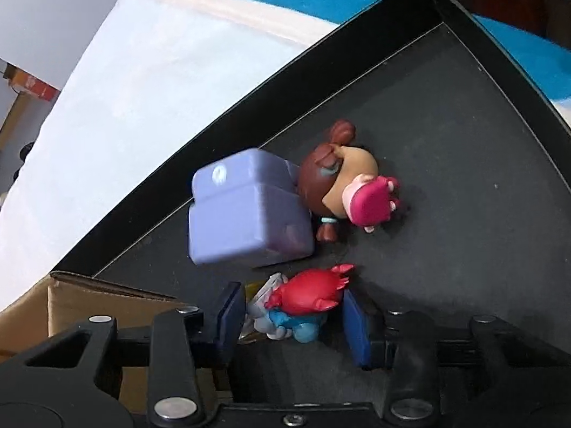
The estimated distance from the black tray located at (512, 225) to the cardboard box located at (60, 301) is 7 in.
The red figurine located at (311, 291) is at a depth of 5 in.
